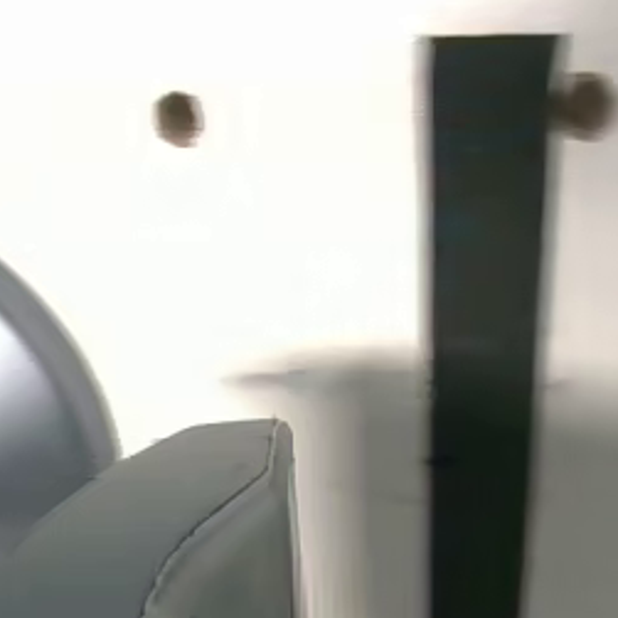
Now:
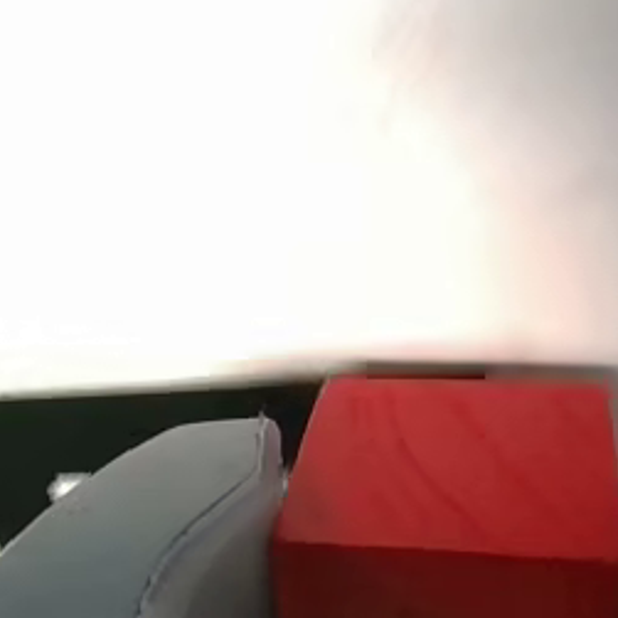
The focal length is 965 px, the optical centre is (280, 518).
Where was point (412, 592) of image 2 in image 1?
out of view
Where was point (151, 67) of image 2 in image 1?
out of view
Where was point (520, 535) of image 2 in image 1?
out of view
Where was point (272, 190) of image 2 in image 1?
out of view
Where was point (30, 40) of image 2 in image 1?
out of view
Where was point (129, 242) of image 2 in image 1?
out of view
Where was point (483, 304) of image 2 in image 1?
out of view
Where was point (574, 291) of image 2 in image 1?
out of view
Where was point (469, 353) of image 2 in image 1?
out of view
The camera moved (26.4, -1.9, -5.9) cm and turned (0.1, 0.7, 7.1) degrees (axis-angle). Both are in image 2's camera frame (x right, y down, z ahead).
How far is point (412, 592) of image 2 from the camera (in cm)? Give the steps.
In image 1: out of view, so can't triangulate
Estimated depth ≈ 10.7 cm
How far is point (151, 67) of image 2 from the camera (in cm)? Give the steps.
In image 1: out of view, so can't triangulate
Estimated depth ≈ 13.1 cm
